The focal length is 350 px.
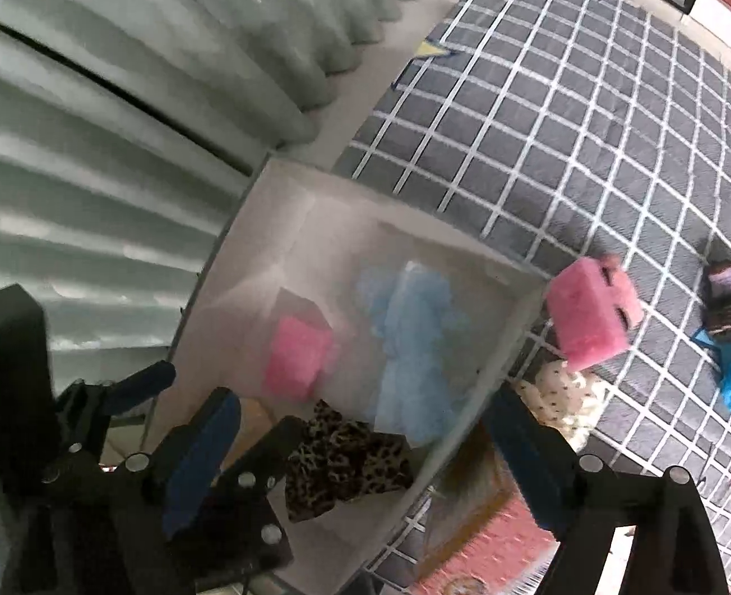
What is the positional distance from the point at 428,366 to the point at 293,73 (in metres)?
0.870

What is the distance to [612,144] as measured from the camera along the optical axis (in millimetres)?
240

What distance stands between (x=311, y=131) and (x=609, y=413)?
985 millimetres

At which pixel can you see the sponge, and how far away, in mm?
(299, 356), 294 mm

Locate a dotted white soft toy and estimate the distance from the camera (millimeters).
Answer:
(562, 398), 201 millimeters

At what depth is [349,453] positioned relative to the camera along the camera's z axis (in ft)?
0.797

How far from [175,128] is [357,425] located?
69.6 cm

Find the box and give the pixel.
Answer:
(271, 227)

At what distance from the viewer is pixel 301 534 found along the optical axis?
0.247 meters

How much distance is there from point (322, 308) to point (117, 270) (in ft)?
2.213

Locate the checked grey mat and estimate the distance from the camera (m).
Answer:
(612, 137), 0.239 m

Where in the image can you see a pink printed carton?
(484, 558)

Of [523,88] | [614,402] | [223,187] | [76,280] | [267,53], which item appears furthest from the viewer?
[223,187]

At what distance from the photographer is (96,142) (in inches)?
17.67

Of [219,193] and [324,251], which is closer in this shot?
[324,251]

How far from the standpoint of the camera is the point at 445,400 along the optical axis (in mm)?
226

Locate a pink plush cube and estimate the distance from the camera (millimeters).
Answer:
(590, 314), 188 millimeters

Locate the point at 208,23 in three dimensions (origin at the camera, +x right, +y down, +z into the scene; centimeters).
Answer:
(-30.9, -54.2, 47.0)

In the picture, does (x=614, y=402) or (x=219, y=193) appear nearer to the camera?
(x=614, y=402)

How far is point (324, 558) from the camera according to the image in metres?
0.227

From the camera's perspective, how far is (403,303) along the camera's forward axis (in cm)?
24.2

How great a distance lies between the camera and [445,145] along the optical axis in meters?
0.283

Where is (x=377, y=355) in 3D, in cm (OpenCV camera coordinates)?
(1.0, 4.7, 28.0)
